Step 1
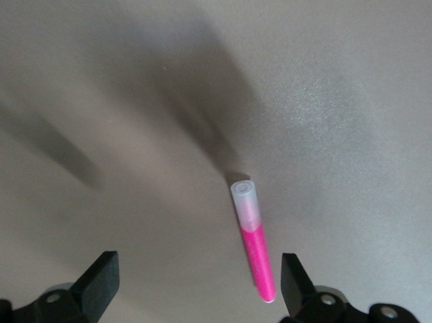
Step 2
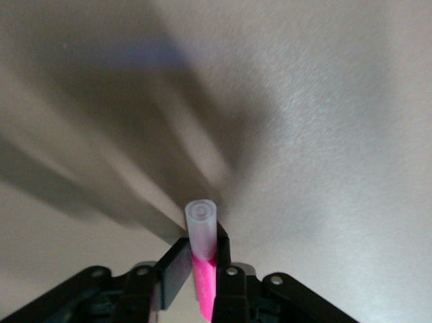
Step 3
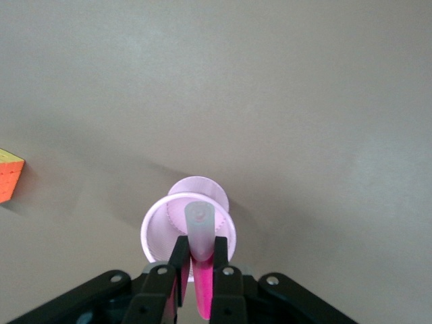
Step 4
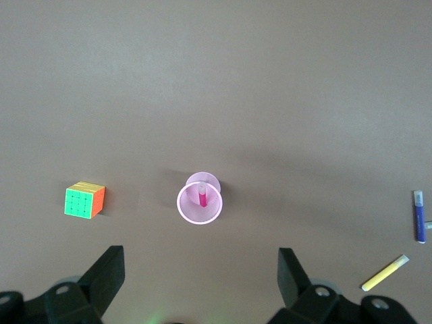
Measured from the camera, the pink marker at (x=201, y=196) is 57.2cm away.
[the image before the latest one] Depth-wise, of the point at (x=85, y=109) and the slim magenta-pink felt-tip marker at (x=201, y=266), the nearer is the slim magenta-pink felt-tip marker at (x=201, y=266).
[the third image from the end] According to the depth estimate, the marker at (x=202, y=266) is 15.7cm from the camera.
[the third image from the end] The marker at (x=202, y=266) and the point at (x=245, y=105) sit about 10.3cm from each other.
